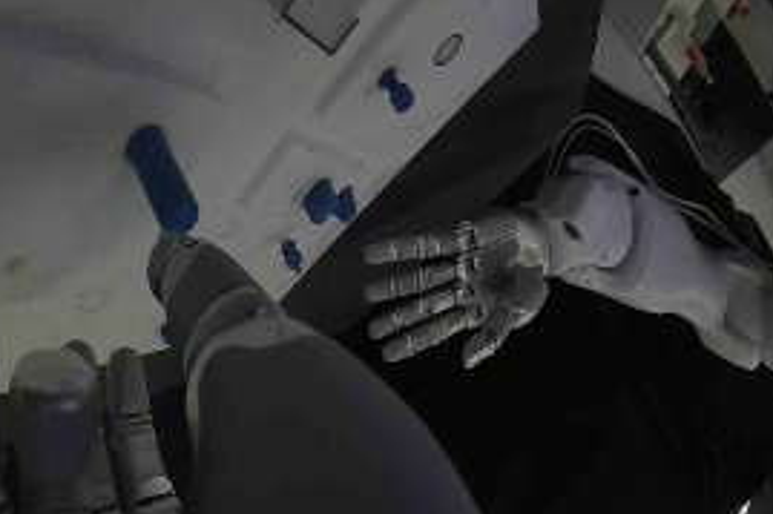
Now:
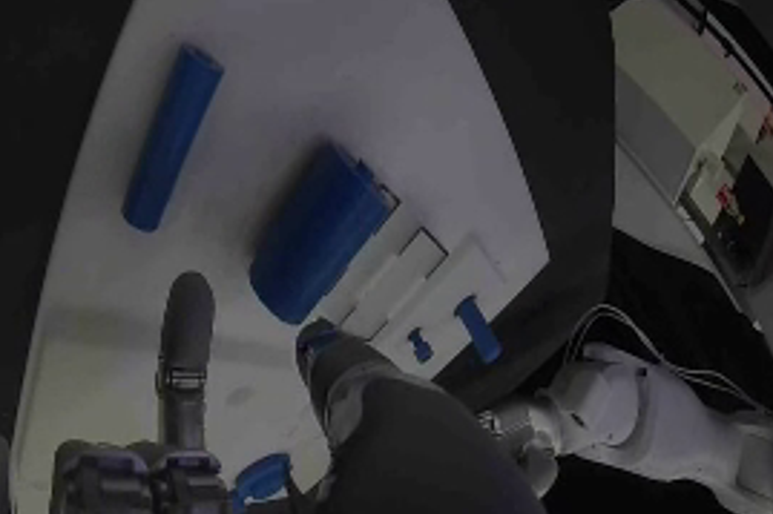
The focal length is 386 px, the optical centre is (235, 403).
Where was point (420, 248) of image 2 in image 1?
out of view
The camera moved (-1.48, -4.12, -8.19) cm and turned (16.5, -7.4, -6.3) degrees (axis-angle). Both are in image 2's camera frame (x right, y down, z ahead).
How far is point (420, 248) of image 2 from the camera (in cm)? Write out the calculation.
Match in image 1: out of view, so can't triangulate
Depth ≈ 19.3 cm
